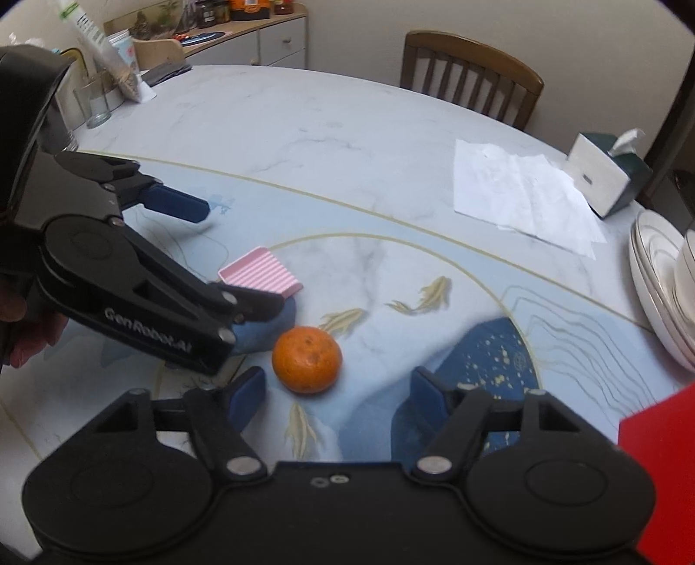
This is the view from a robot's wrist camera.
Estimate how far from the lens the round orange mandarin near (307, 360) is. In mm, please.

160 mm.

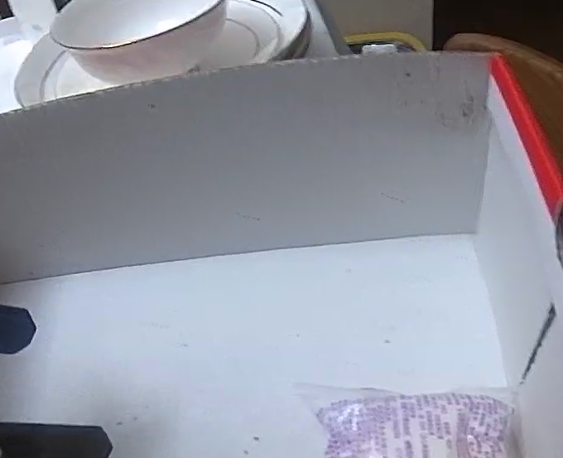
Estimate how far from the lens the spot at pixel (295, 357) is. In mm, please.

275 mm.

